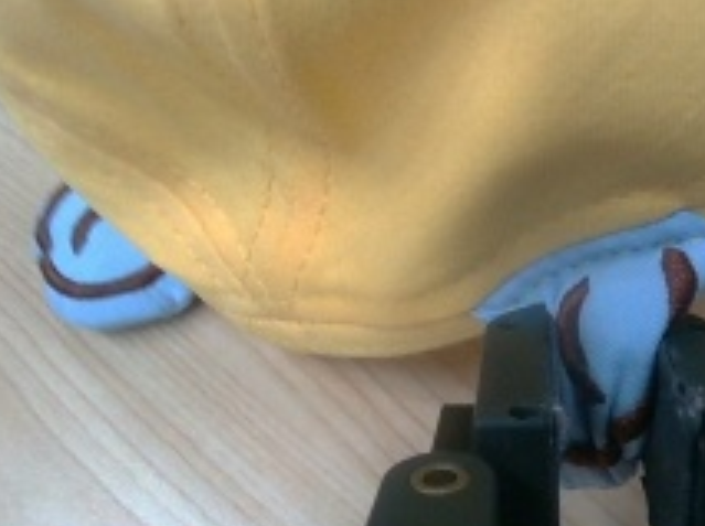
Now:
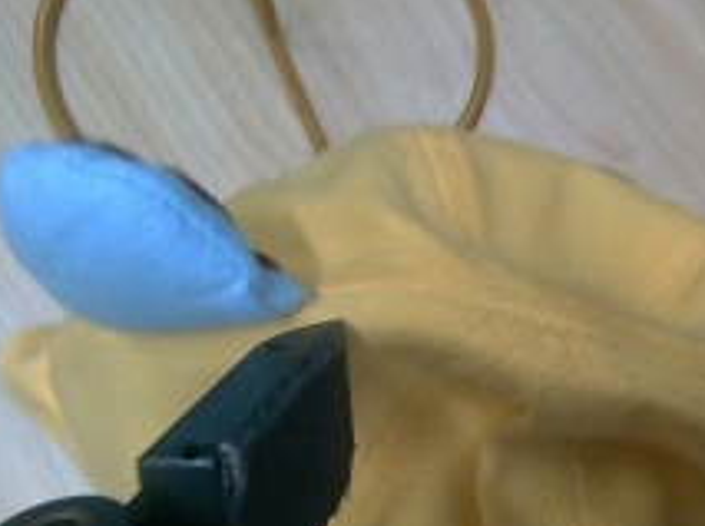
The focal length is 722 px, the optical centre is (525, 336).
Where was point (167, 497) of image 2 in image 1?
on the gripper
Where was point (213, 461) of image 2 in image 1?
on the gripper
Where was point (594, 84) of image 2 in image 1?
out of view
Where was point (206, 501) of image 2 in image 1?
on the gripper
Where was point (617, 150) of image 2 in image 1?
out of view
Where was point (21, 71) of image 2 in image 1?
out of view
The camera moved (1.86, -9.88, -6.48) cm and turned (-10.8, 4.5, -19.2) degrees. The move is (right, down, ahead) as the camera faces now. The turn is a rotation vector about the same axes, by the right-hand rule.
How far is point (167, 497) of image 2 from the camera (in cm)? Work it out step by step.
Same point in image 1: it moves with the camera, so can't triangulate
Depth ≈ 6.5 cm
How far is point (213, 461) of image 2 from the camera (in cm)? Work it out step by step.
Same point in image 1: it moves with the camera, so can't triangulate
Depth ≈ 6.5 cm
